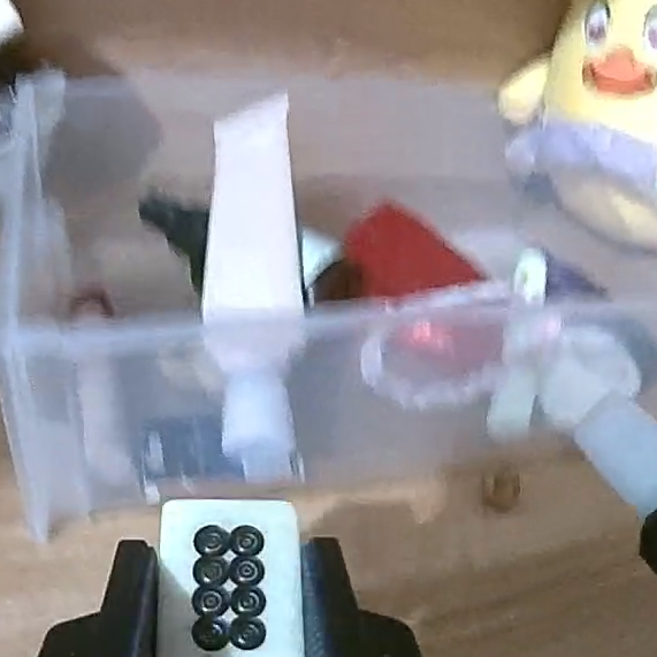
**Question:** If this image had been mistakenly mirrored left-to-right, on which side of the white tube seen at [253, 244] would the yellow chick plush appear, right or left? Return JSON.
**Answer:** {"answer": "left"}

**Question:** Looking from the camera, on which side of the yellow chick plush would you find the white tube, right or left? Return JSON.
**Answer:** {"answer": "left"}

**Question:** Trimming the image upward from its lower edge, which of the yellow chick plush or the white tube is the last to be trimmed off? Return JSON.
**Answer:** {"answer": "the yellow chick plush"}

